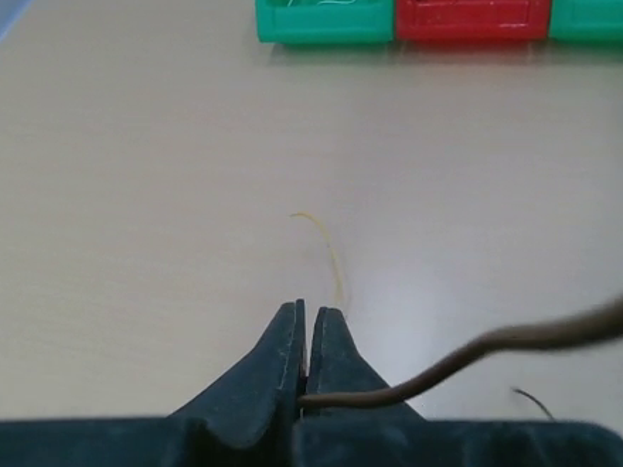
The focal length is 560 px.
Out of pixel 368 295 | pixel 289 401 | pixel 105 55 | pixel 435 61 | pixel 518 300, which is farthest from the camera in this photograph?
pixel 105 55

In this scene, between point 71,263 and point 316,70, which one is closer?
point 71,263

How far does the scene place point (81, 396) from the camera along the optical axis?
36.6 centimetres

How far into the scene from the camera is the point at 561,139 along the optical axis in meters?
0.405

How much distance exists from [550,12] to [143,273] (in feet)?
1.204

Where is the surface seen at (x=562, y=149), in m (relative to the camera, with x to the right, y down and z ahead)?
(0.184, -0.062, 0.400)

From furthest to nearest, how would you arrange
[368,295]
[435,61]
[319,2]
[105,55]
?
[105,55] → [319,2] → [435,61] → [368,295]

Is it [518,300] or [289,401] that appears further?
[518,300]

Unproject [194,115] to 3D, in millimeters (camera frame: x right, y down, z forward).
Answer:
(-102, -103, 495)

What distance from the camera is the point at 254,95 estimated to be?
1.622ft

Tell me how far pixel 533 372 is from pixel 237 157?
27.7 cm

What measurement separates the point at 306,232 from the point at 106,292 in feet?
0.500

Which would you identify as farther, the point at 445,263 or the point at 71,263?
the point at 71,263

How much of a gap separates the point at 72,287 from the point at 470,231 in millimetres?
293

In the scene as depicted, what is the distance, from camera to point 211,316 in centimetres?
38.1

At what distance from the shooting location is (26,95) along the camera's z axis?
55.8 centimetres

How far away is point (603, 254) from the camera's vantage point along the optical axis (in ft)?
1.146

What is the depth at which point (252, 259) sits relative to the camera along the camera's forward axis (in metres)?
0.400

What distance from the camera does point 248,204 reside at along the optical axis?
428mm

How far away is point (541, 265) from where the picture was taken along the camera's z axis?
35.3cm

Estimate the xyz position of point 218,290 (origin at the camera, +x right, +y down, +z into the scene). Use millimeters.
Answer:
(-65, 40, 391)

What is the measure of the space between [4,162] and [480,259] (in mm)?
423

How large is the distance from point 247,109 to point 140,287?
7.10 inches
